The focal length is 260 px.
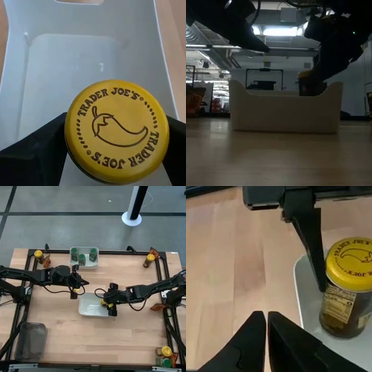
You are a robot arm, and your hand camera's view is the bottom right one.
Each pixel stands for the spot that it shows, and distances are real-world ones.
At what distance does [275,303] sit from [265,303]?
0.014m

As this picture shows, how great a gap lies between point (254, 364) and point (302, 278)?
0.728 feet

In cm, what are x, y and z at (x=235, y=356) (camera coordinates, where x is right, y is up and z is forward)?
(-1.1, -2.0, 6.5)

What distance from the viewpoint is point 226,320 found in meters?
0.333

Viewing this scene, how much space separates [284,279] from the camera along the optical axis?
1.200 feet

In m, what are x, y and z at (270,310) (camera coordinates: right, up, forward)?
(-0.013, -0.041, 0.335)

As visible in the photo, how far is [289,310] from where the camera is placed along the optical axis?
0.332 m

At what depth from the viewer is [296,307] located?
1.091ft

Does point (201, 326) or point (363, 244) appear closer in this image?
point (363, 244)

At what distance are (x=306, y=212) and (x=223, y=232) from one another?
0.283 m

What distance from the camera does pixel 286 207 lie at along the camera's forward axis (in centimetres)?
20.1

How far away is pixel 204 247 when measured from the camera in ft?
1.433

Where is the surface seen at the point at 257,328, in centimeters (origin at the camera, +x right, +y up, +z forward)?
(-0.7, -1.7, 8.6)

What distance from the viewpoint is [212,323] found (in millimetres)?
332

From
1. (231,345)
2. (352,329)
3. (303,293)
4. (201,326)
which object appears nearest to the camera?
(231,345)

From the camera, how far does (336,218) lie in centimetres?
43.3

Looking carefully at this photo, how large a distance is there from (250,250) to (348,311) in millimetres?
218

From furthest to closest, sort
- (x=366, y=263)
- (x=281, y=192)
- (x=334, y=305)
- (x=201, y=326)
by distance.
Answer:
1. (x=201, y=326)
2. (x=334, y=305)
3. (x=366, y=263)
4. (x=281, y=192)

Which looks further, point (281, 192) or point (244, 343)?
point (281, 192)

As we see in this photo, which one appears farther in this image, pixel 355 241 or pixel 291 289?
pixel 291 289

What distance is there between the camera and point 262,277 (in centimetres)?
37.3

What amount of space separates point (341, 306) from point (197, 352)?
0.184 m

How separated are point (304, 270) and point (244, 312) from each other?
10.8 centimetres
